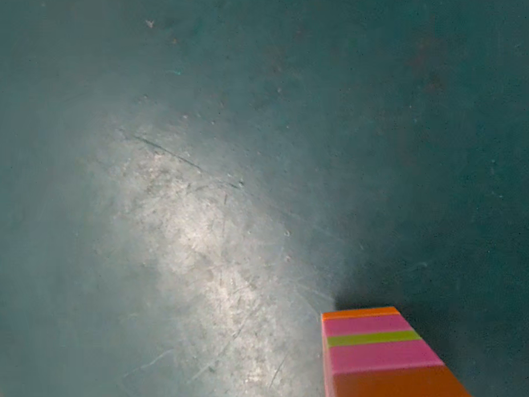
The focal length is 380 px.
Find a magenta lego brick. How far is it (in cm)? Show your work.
Pixel: (391, 354)
Endpoints: (330, 360), (433, 352)
Apparent size = sqrt((433 - 330)**2 + (360 - 352)**2) = 103 px
Actual size ~ 3.2 cm
Depth = focal length * actual size / apparent size = 380 * 3.2 / 103 = 11.8 cm
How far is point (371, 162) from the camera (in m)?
0.167
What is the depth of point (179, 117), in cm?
17.8
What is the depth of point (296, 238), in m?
0.174
